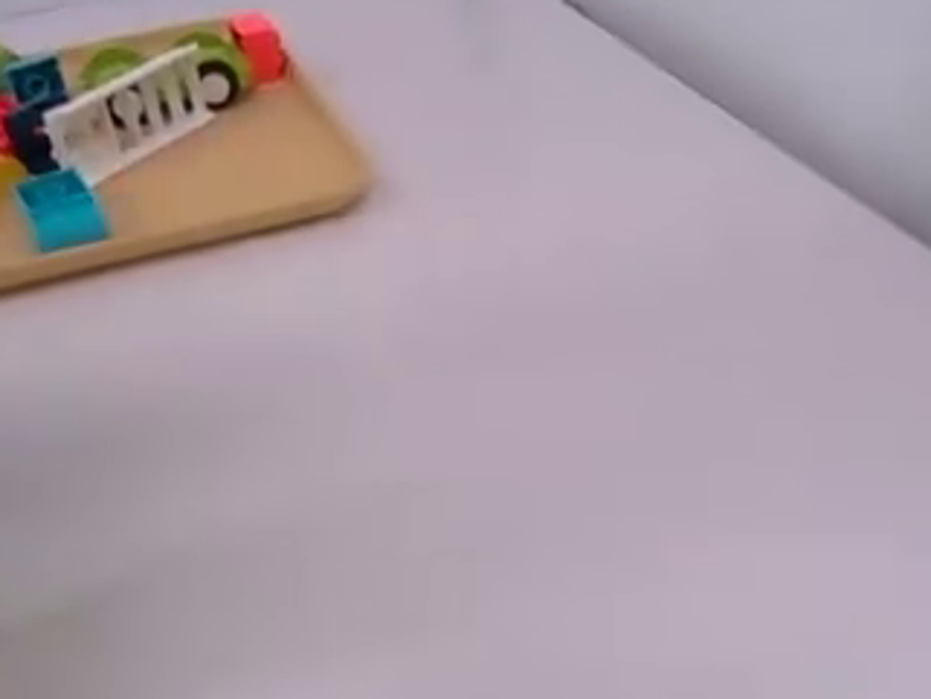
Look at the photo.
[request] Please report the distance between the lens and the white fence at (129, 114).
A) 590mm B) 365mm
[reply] A
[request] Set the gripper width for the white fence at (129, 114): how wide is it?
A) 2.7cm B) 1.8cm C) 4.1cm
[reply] C
